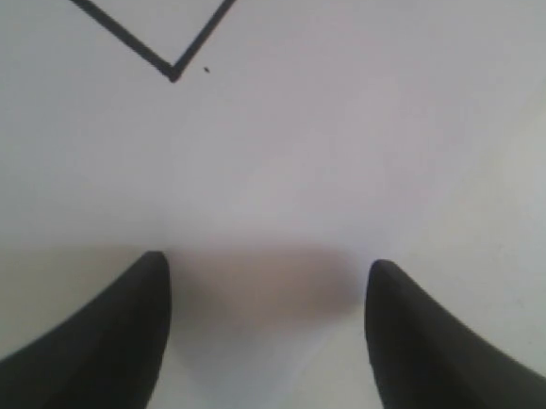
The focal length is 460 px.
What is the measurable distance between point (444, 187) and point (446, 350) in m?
0.074

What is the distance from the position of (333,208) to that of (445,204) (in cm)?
3.5

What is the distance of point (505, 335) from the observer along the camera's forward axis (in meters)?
0.150

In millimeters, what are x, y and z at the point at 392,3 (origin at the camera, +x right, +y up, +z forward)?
(35, 59, 136)

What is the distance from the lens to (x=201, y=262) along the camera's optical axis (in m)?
0.139

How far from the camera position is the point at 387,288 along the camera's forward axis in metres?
0.106

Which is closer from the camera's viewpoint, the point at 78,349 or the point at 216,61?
the point at 78,349

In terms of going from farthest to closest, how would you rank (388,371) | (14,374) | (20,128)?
(20,128), (388,371), (14,374)

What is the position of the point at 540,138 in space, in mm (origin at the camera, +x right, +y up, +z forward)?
(83, 21, 144)

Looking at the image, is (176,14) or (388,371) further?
(176,14)

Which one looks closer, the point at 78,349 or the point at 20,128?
the point at 78,349

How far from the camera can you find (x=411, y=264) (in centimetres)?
14.5

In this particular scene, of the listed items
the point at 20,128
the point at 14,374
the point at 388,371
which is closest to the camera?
the point at 14,374

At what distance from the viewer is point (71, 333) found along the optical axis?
8.1cm

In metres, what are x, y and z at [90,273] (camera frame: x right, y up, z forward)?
(-0.053, -0.020, 0.136)

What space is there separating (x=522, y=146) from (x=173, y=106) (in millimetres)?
107

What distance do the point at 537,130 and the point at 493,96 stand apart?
0.058 feet

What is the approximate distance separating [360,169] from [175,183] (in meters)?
0.055

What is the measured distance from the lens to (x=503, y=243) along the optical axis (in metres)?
0.147

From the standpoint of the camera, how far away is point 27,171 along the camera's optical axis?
0.131 metres

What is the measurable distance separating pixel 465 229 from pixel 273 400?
7.9cm

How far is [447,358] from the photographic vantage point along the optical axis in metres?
0.078

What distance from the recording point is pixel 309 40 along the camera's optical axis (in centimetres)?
13.5
